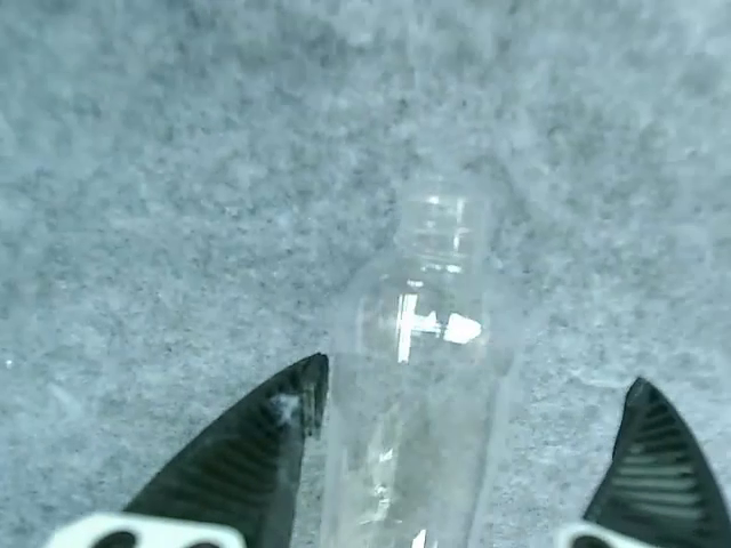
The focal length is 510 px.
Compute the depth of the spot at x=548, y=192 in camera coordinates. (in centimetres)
The spot at x=548, y=192 is at a depth of 12.0 cm.
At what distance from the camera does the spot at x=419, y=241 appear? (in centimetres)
Relative to the camera, the spot at x=419, y=241 sits at a depth of 12.6 cm.
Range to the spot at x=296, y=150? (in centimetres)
Measured from the camera, the spot at x=296, y=150 is 11.8 cm away.
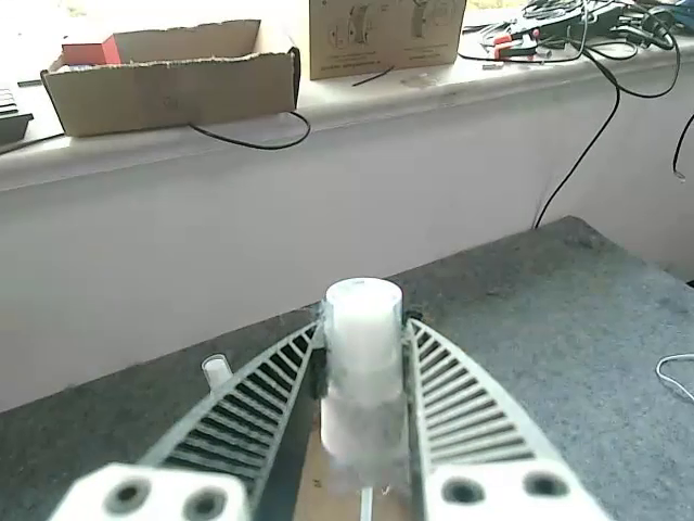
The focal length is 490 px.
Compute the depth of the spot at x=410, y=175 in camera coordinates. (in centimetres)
The spot at x=410, y=175 is at a depth of 58.6 cm.
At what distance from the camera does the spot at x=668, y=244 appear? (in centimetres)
Relative to the camera, the spot at x=668, y=244 sits at a depth of 99.7 cm.
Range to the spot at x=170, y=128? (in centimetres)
Measured from the camera, the spot at x=170, y=128 is 39.4 cm away.
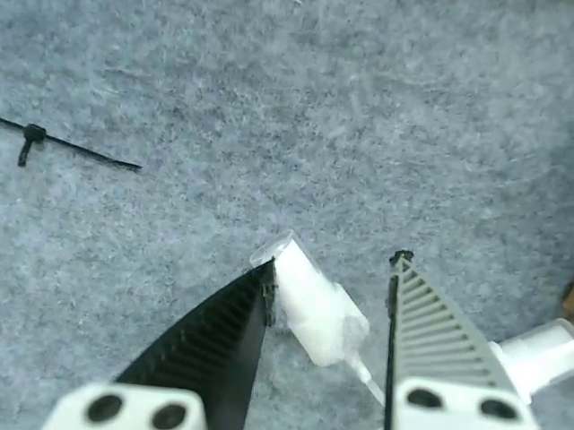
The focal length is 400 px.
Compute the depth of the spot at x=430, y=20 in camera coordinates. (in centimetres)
The spot at x=430, y=20 is at a depth of 12.0 cm.
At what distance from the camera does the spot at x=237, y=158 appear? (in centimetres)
Relative to the camera, the spot at x=237, y=158 sits at a depth of 13.1 cm.
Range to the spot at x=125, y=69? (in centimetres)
Measured from the camera, the spot at x=125, y=69 is 12.5 cm away.
